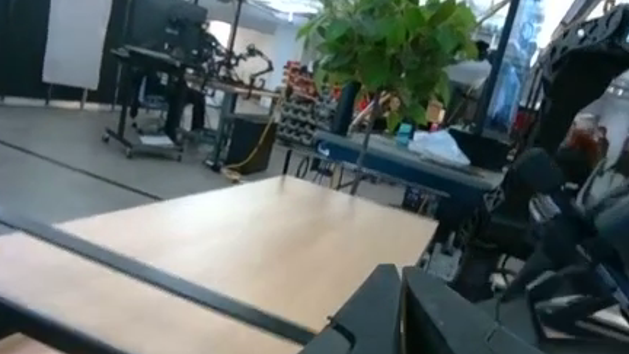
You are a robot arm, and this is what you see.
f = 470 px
Relative to the camera, is the spot at [171, 295] farther off than the spot at [497, 264]?

No.

What distance separates the spot at [437, 209] from the spot at [172, 302]? Roughly is fine. Don't use digits.

Thirty-four inches.

Looking at this photo, what's the depth of the spot at [200, 324]? Roughly is fine. Don't use digits.

Eight inches.

Let me know the depth of the spot at [172, 302]. Roughly is fine. Don't use digits.

Nine inches.

